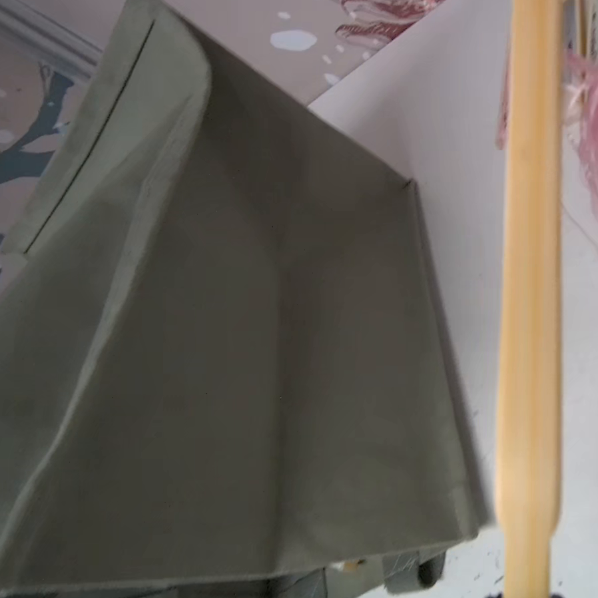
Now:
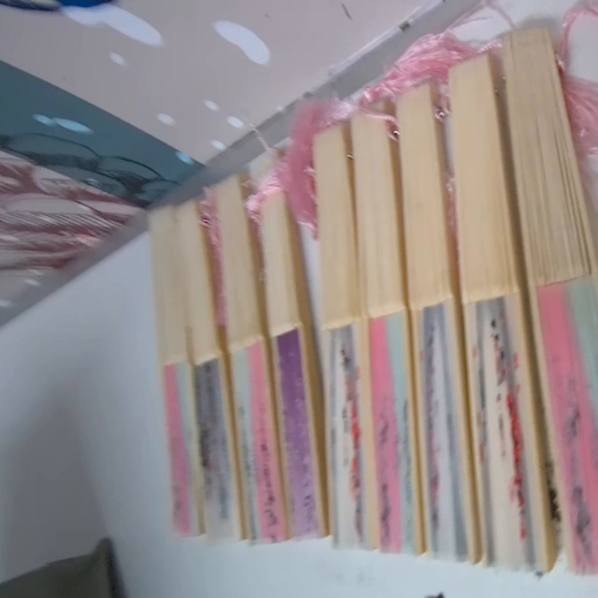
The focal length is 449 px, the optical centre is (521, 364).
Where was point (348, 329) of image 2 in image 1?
out of view
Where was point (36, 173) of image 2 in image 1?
out of view
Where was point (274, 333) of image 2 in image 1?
out of view
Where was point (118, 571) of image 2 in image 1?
[419, 204]
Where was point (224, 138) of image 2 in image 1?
out of view
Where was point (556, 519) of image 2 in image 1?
out of view
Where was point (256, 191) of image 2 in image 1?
out of view
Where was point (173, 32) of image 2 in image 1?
out of view
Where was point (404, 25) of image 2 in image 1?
out of view
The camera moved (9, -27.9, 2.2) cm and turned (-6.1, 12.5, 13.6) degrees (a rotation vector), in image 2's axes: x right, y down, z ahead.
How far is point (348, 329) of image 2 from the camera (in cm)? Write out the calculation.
Match in image 1: out of view, so can't triangulate
Estimated depth ≈ 22.8 cm
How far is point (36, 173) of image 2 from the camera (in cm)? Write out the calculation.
Match in image 1: out of view, so can't triangulate
Estimated depth ≈ 32.3 cm
